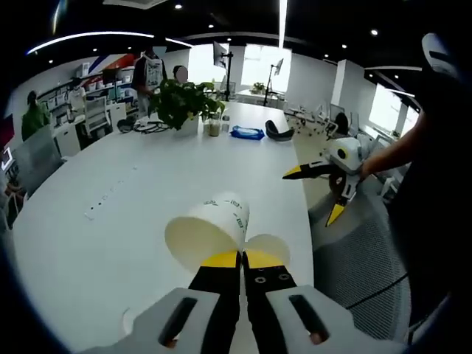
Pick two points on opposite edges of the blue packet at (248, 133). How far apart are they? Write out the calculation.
True span ~ 17.3 cm
Endpoints: (231, 130), (264, 136)
Apparent span = sqrt((264 - 231)**2 + (136 - 130)**2) = 34 px
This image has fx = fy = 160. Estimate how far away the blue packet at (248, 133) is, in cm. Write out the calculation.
Distance from the camera = focal length * true span / apparent span = 160 * 17.3 / 34 = 81.4 cm
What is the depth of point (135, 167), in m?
0.488
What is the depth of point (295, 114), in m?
3.865
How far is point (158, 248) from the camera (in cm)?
26.9
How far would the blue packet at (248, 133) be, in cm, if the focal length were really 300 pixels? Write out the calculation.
Distance from the camera = focal length * true span / apparent span = 300 * 17.3 / 34 = 152.6 cm
